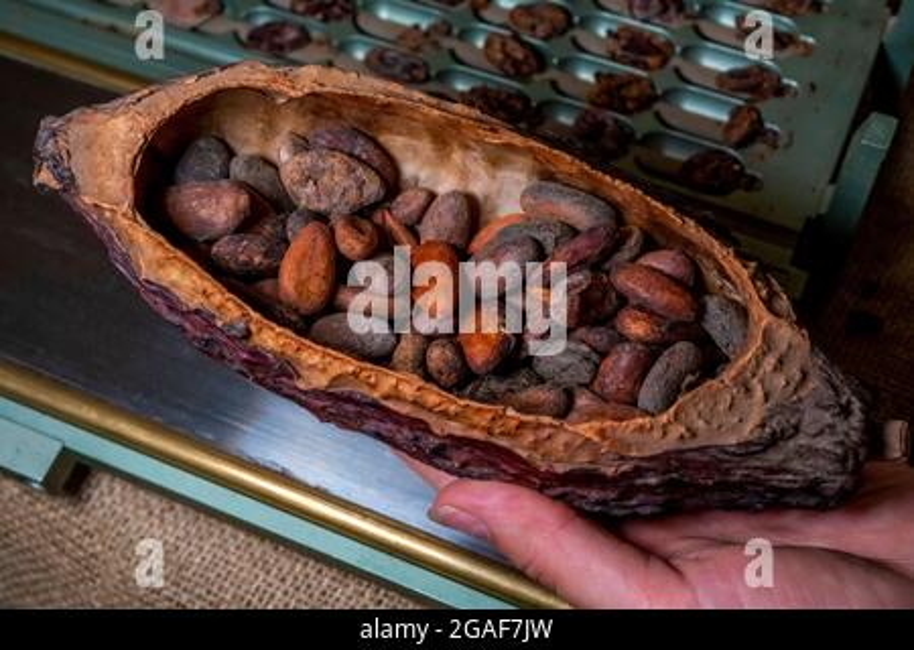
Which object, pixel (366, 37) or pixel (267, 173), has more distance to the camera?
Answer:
pixel (366, 37)
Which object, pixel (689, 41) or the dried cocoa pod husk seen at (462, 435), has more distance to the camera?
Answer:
pixel (689, 41)
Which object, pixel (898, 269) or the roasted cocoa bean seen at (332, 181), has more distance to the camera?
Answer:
pixel (898, 269)
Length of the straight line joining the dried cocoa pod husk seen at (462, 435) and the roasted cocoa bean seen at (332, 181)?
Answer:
~7.0cm
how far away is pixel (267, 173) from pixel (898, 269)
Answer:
~20.9cm
